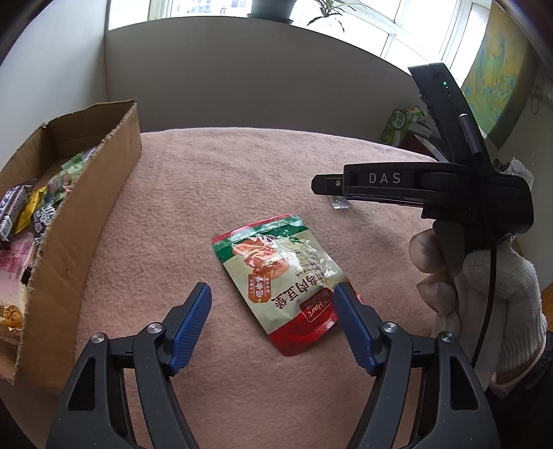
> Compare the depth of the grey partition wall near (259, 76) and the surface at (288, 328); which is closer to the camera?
The surface at (288, 328).
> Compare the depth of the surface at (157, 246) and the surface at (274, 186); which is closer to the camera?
The surface at (157, 246).
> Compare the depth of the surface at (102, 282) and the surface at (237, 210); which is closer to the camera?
The surface at (102, 282).
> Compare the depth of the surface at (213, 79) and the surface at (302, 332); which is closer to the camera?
The surface at (302, 332).
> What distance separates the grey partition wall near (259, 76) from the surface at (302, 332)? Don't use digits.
Twenty-seven inches.
